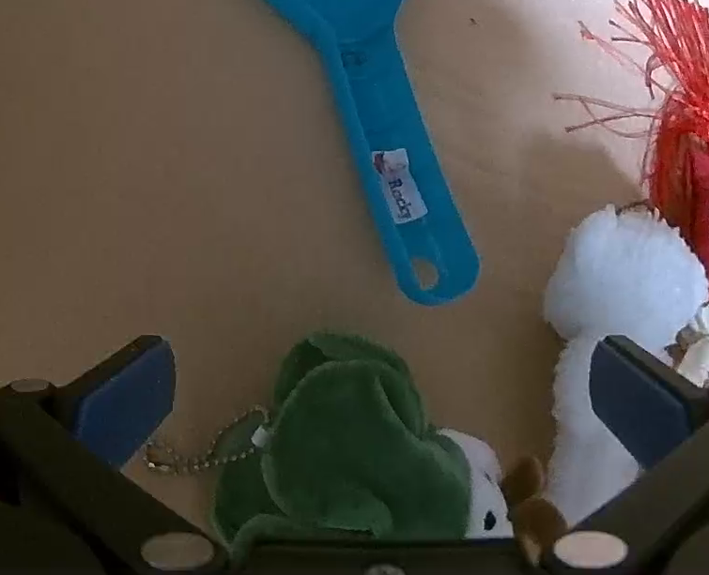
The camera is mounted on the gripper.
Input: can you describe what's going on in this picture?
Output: a gripper with two open jaws is looking down at a few toys on a plain tan surface. there's a plush toy with a ball chain near the bottom, another soft toy on the right, and a plastic handle at the top. some stringy strands poke in from the upper right.
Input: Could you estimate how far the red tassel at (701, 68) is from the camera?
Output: about 30.5 centimetres
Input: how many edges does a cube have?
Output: a cube has twelve edges.
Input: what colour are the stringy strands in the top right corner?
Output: they're red.
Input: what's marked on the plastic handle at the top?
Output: it has a small white label that says rocky.
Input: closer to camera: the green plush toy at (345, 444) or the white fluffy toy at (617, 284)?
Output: the green plush toy
